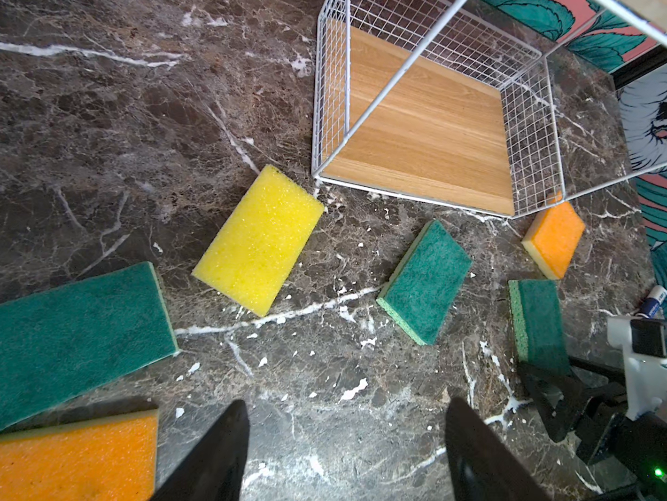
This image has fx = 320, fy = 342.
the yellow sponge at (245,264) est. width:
6.8 centimetres
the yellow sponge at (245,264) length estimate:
11.3 centimetres
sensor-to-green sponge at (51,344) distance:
20.9 centimetres
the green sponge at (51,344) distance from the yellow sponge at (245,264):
13.3 centimetres
